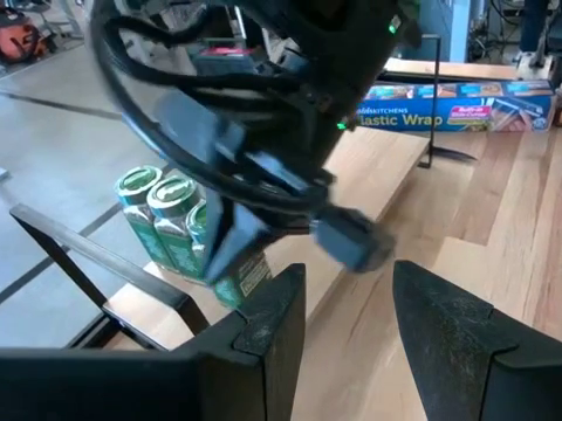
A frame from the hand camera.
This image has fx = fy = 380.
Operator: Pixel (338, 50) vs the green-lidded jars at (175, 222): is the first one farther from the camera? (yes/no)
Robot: no
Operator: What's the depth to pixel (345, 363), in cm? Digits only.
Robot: 34.2
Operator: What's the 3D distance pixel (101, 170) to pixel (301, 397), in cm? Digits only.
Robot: 252.4
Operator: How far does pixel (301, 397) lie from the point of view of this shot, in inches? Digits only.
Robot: 12.9
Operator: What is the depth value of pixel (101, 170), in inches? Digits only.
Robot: 99.5
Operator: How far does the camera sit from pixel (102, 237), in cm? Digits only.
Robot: 196.7
